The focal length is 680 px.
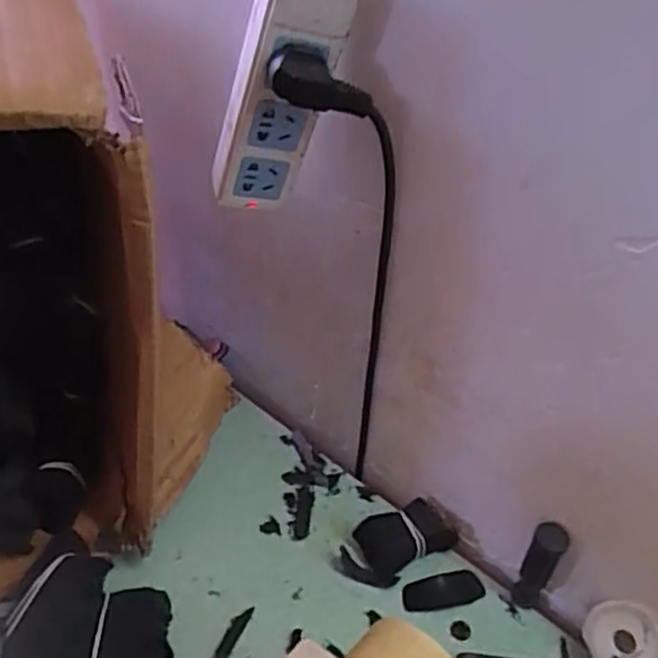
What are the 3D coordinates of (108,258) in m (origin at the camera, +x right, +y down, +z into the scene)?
(-0.176, -0.057, 0.548)

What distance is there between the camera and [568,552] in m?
0.500

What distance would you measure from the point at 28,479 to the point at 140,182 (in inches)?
11.32

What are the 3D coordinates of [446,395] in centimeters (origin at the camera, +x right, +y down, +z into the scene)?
(8.7, 5.0, 50.9)

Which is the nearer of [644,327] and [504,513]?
[644,327]

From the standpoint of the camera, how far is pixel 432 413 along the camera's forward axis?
52.9 cm

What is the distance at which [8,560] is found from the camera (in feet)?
1.617

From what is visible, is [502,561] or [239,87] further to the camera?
[502,561]

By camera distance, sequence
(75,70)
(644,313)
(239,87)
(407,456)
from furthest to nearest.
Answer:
(407,456) → (239,87) → (644,313) → (75,70)

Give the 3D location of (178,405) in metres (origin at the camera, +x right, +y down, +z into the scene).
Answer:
(-0.119, 0.061, 0.542)

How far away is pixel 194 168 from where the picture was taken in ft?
2.046

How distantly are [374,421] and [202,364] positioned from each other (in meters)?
0.153

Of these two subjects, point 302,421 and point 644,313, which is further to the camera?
point 302,421

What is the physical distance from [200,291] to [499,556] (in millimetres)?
362

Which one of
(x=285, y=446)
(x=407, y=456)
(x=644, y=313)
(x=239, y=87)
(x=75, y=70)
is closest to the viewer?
(x=75, y=70)

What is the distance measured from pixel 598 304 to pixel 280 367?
0.324 m

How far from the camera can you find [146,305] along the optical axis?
38.5cm

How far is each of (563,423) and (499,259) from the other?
11.6 centimetres

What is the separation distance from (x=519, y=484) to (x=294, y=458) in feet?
0.696

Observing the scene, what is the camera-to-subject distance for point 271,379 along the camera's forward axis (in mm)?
658

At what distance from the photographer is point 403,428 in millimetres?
562

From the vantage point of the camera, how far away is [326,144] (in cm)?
45.2

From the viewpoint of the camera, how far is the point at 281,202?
48.8 centimetres
